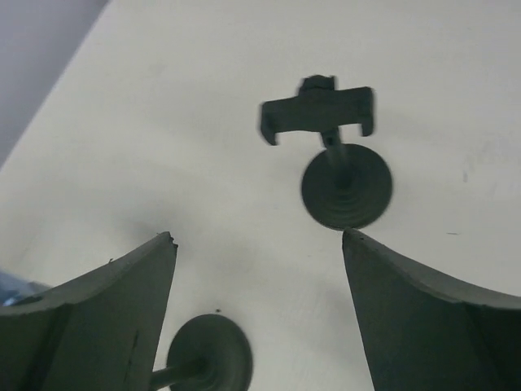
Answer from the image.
How far should the hand move laterally to line up with the black round stand near <208, 358>? In metres, please. Left: 0.060 meters.
In the approach direction, what's the distance between the fingertips and the black round stand near <208, 358>? In metres, please. Approximately 0.009 meters.
